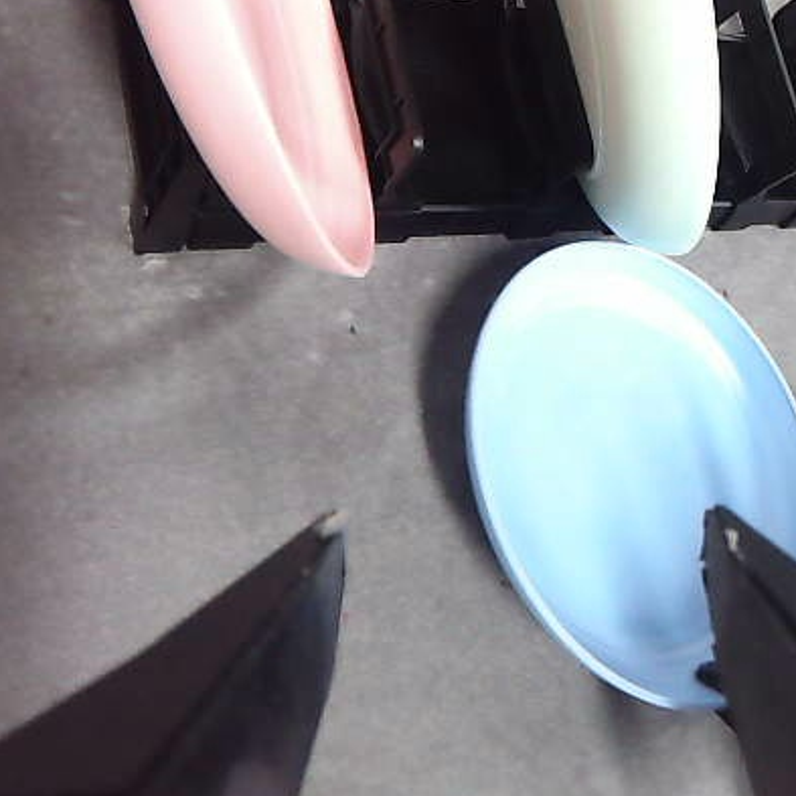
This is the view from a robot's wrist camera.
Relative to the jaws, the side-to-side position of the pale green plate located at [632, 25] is 0.033 meters to the right.
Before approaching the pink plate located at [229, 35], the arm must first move 0.069 meters to the left and 0.058 meters up.
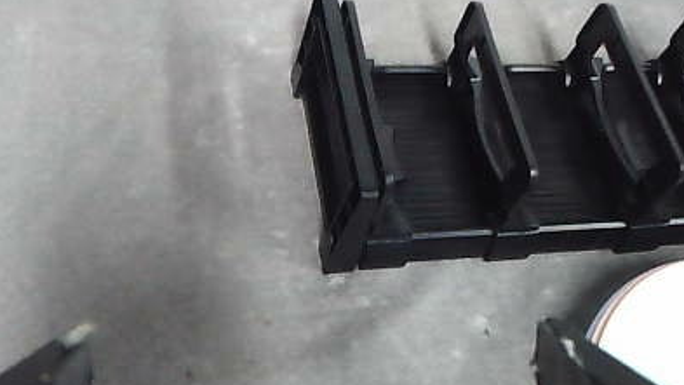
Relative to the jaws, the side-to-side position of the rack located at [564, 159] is 0.136 meters to the right.
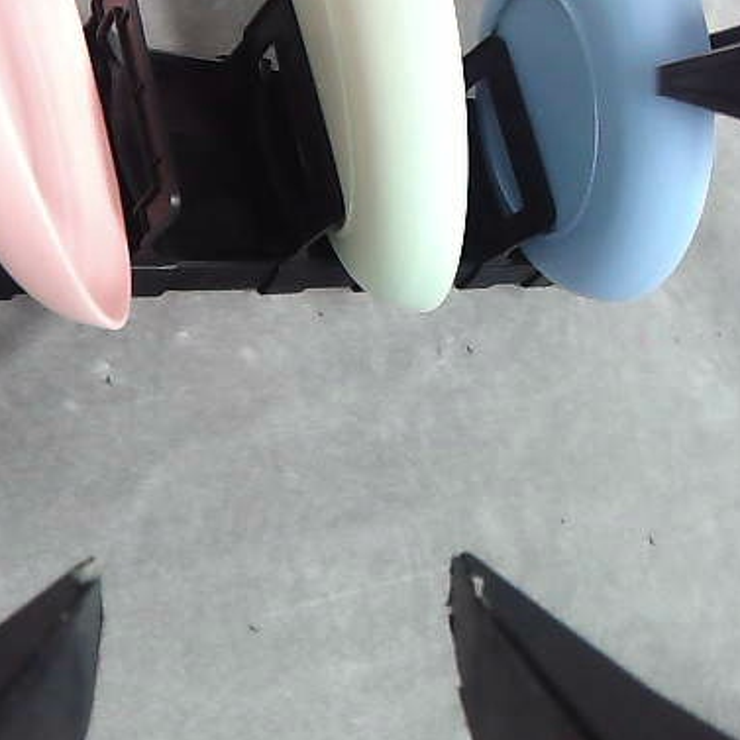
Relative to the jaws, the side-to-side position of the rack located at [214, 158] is 0.031 meters to the left.
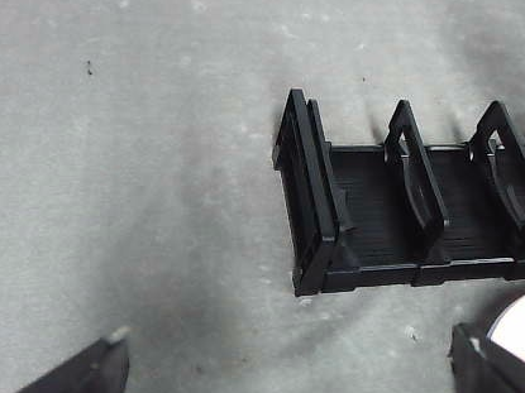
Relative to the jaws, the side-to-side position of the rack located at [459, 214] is 0.126 meters to the right.
